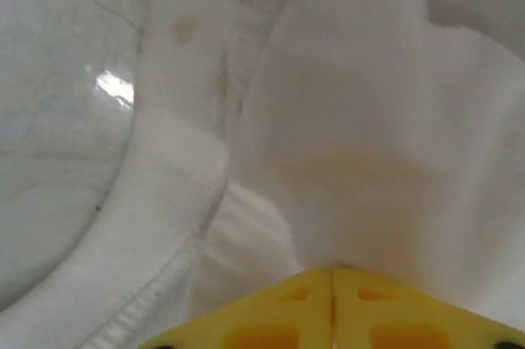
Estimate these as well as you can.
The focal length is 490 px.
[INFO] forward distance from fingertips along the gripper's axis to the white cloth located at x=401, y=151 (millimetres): 10
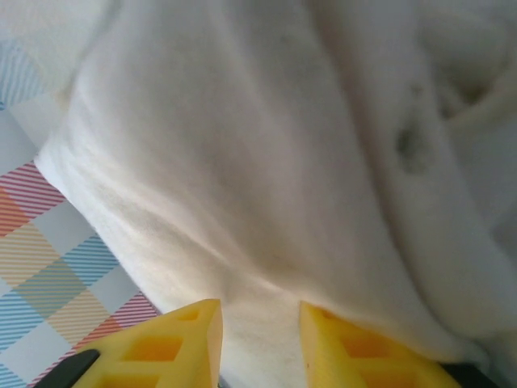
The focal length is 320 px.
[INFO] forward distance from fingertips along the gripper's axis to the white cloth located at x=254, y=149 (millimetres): 17
